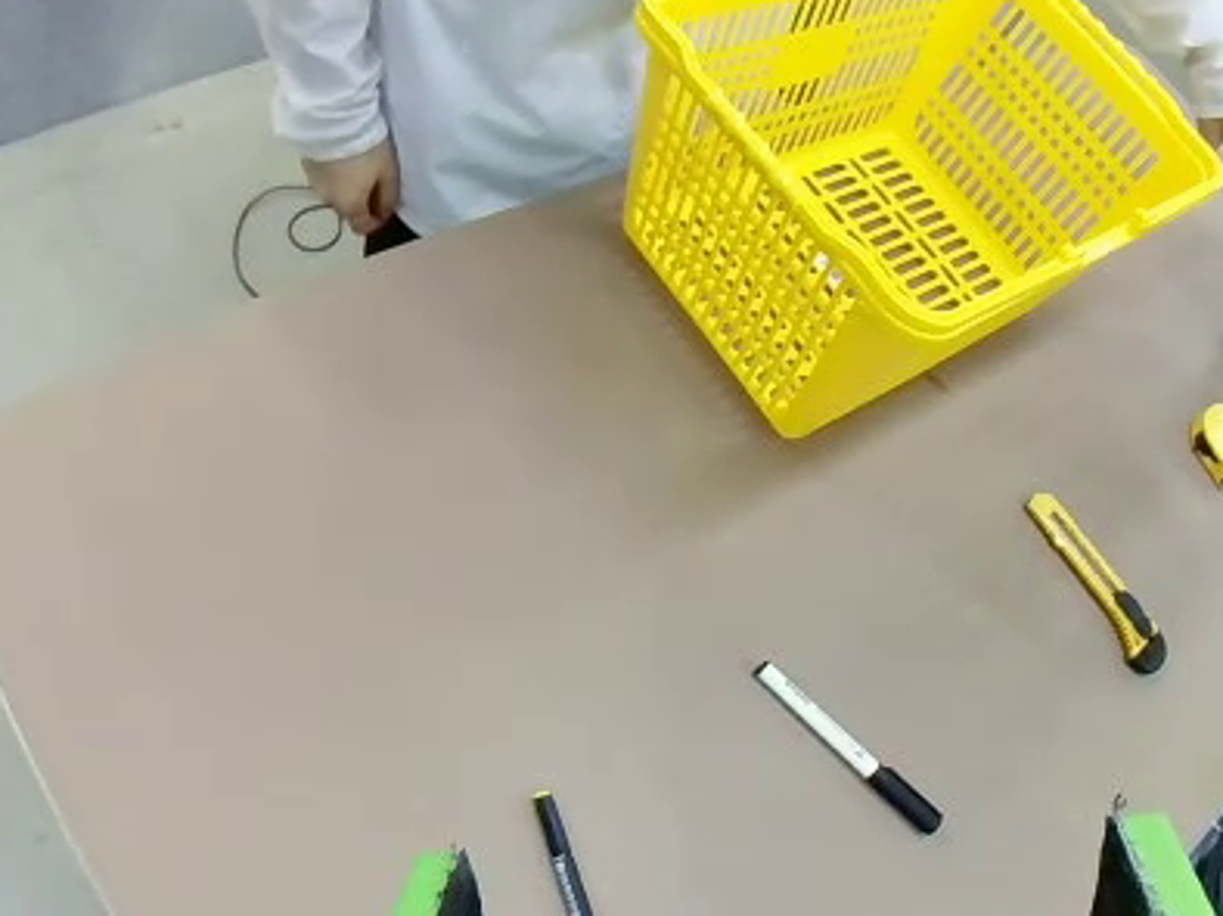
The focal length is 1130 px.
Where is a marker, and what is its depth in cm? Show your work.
Location: (880, 777)
Endpoints: (759, 665), (935, 826)
Apparent size = sqrt((935 - 759)^2 + (826 - 665)^2) = 239 px
Physical size: about 13.7 cm
Distance from the camera = focal length * physical size / apparent size = 1130 * 13.7 / 239 = 64.8 cm
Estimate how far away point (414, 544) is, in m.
0.588
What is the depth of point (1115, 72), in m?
0.704
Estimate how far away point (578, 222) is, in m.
0.717
